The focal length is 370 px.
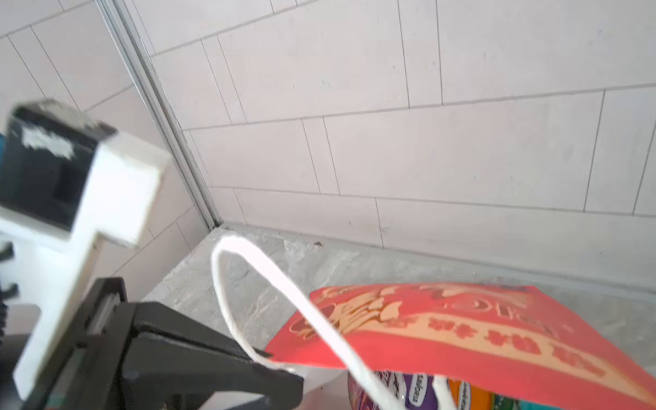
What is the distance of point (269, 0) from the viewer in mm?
501

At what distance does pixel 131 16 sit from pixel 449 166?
1.895 feet

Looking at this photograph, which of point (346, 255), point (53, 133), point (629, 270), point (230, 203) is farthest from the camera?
point (230, 203)

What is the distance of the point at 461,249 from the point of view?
547mm

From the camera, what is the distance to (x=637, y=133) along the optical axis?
407mm

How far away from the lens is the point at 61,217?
4.31 inches

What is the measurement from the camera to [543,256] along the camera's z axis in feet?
1.644

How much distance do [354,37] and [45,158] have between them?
0.422 m

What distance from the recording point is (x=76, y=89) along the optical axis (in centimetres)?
59.1

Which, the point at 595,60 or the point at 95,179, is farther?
the point at 595,60

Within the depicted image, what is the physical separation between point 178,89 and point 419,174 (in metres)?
0.461

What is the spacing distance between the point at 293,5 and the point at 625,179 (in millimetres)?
400

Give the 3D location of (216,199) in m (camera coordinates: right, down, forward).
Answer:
(-0.255, -0.009, 0.806)

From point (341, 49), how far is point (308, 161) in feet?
0.566

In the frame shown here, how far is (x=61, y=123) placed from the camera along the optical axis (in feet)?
0.353

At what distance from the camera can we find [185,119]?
0.714 meters

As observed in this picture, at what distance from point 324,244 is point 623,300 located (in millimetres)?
373

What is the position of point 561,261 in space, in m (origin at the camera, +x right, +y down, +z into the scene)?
(0.271, 0.067, 0.494)

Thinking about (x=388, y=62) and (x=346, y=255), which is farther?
(x=346, y=255)

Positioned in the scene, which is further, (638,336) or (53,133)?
(638,336)

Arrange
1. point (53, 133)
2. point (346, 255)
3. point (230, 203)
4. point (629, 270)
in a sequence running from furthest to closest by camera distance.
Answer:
1. point (230, 203)
2. point (346, 255)
3. point (629, 270)
4. point (53, 133)

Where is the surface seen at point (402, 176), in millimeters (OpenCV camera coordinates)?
(95, -32, 533)

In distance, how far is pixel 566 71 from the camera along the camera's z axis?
403mm
